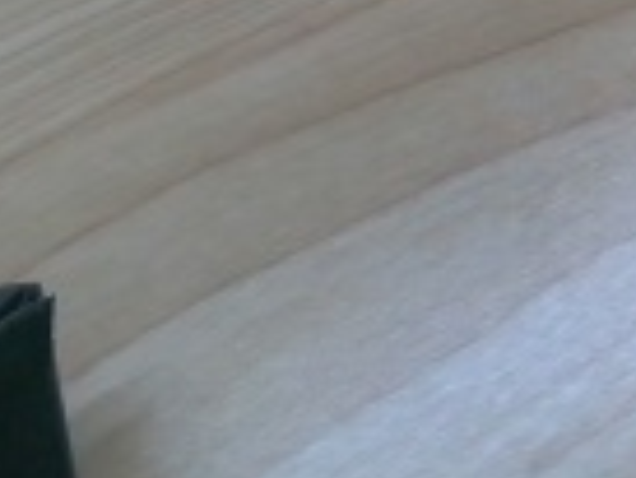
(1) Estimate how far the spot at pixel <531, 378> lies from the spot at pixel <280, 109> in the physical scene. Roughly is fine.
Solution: About 4 centimetres
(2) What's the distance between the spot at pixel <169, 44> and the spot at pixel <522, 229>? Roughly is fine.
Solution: About 5 centimetres
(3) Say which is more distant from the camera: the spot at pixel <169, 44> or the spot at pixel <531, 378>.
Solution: The spot at pixel <169, 44>
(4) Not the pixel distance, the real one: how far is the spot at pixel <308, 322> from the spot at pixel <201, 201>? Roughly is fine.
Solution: About 2 centimetres
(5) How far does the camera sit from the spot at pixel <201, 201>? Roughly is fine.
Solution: About 11 centimetres
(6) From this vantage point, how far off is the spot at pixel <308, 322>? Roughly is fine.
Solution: About 11 centimetres
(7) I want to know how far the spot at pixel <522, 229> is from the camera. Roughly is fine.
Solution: About 11 centimetres
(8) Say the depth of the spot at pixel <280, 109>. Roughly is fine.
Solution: About 12 centimetres
